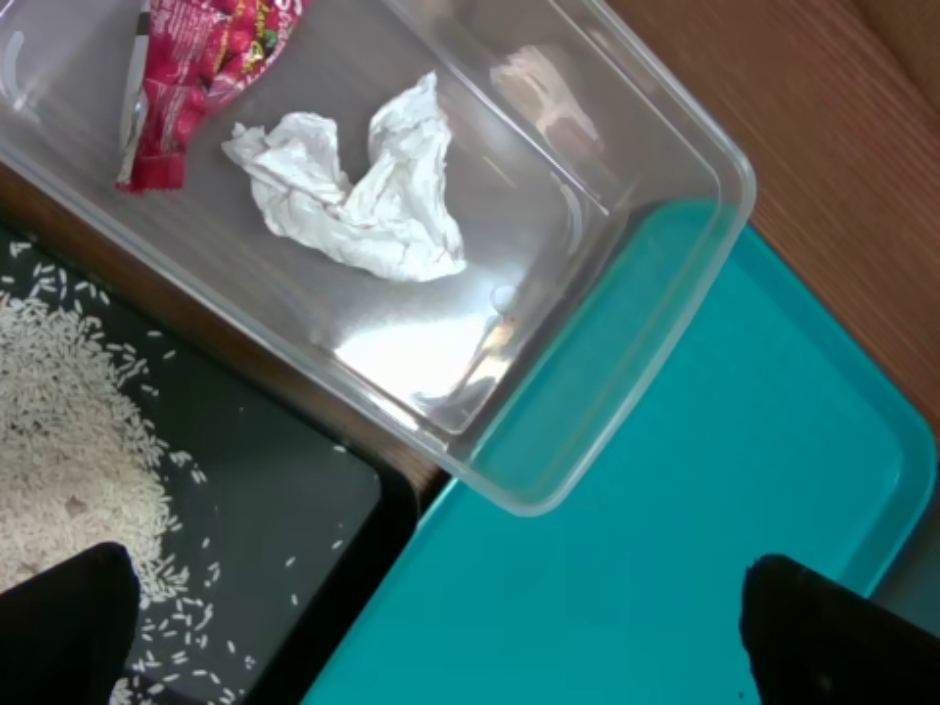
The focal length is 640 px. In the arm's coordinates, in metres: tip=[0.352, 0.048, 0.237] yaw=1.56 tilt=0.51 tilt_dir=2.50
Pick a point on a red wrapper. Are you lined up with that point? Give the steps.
Red wrapper: pixel (216, 38)
Spot straight below the gripper: (292, 393)
Error right in the image ≈ -0.036 m
Error up in the image ≈ 0.162 m
Image right, in the arm's axes = (cos(yaw), sin(yaw)) = (cos(1.56), sin(1.56)) = (0.011, 1.000)
Image up, in the arm's axes = (-sin(yaw), cos(yaw)) = (-1.000, 0.011)
Move = error right · image right + error up · image up = -0.036 · (0.011, 1.000) + 0.162 · (-1.000, 0.011) = (-0.162, -0.034) m
Goal = tip + move = (0.352, 0.048) + (-0.162, -0.034) = (0.190, 0.014) m
Distance to move = √((-0.162)² + (-0.034)²) = 0.166 m
Lined up (within 0.02 m)? 0.166 ≥ 0.02, so no
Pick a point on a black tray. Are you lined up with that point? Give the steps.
Black tray: pixel (298, 496)
Spot straight below the gripper: (292, 393)
Error right in the image ≈ 0.003 m
Error up in the image ≈ -0.053 m
Image right, in the arm's axes = (cos(yaw), sin(yaw)) = (cos(1.56), sin(1.56)) = (0.011, 1.000)
Image up, in the arm's axes = (-sin(yaw), cos(yaw)) = (-1.000, 0.011)
Move = error right · image right + error up · image up = 0.003 · (0.011, 1.000) + (-0.053) · (-1.000, 0.011) = (0.053, 0.002) m
Goal = tip + move = (0.352, 0.048) + (0.053, 0.002) = (0.405, 0.050) m
Distance to move = √(0.053² + 0.002²) = 0.053 m
Lined up (within 0.02 m)? 0.053 ≥ 0.02, so no
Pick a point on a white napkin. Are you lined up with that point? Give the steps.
White napkin: pixel (376, 224)
Spot straight below the gripper: (292, 393)
Error right in the image ≈ 0.035 m
Error up in the image ≈ 0.083 m
Image right, in the arm's axes = (cos(yaw), sin(yaw)) = (cos(1.56), sin(1.56)) = (0.011, 1.000)
Image up, in the arm's axes = (-sin(yaw), cos(yaw)) = (-1.000, 0.011)
Move = error right · image right + error up · image up = 0.035 · (0.011, 1.000) + 0.083 · (-1.000, 0.011) = (-0.083, 0.036) m
Goal = tip + move = (0.352, 0.048) + (-0.083, 0.036) = (0.269, 0.084) m
Distance to move = √((-0.083)² + 0.036²) = 0.090 m
Lined up (within 0.02 m)? 0.090 ≥ 0.02, so no
